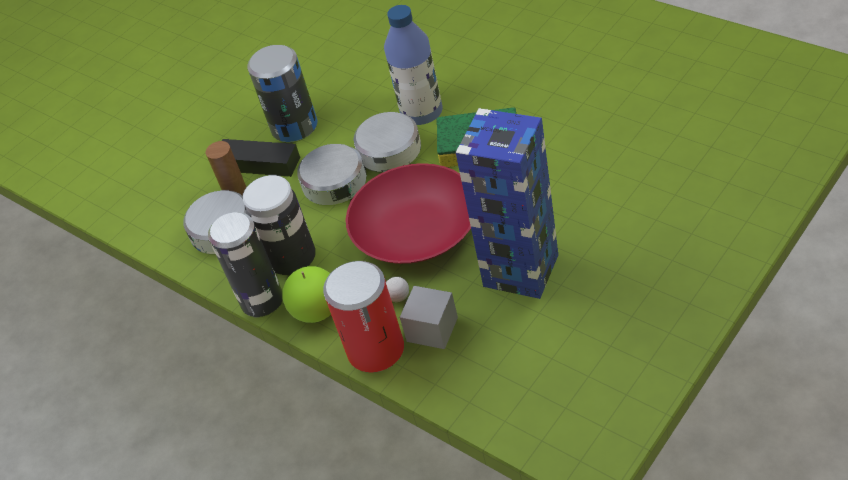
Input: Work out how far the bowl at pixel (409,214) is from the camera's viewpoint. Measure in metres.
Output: 1.39
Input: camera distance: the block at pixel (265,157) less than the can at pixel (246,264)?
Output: No
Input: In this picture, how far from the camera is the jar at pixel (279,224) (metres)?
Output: 1.29
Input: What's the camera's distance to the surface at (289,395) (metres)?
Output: 2.17
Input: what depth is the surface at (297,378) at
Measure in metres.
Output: 2.20
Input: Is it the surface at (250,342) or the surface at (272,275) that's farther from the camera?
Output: surface at (250,342)
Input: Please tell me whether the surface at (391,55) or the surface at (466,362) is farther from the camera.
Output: surface at (391,55)
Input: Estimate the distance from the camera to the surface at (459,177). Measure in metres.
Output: 1.38
